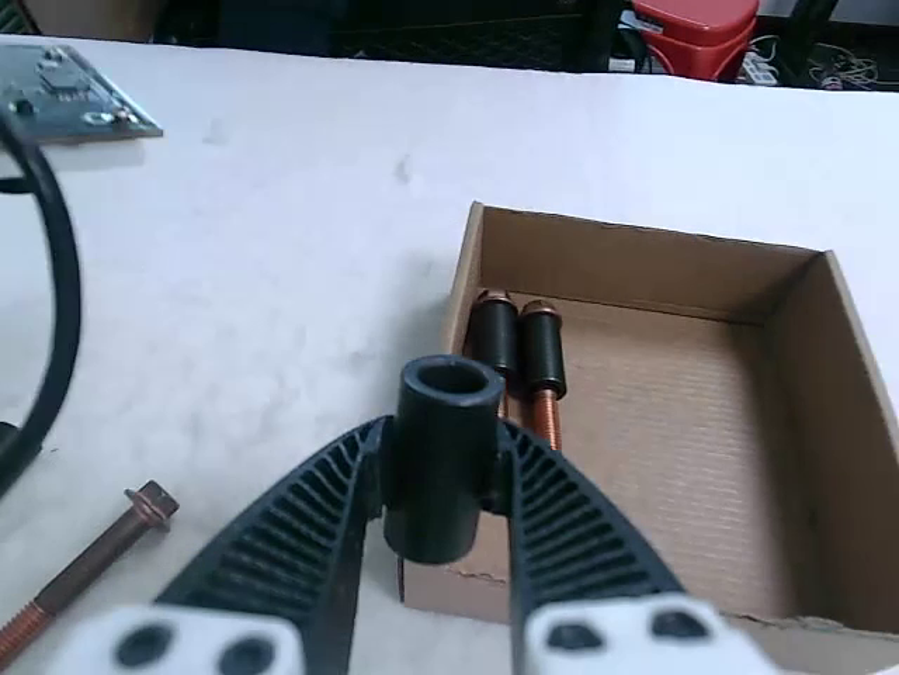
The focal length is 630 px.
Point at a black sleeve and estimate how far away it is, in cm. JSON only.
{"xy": [447, 408], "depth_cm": 11.4}
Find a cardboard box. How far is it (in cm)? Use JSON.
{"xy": [632, 259], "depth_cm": 27.7}
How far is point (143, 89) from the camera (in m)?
0.41
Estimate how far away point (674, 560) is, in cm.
22.8
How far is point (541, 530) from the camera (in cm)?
9.5
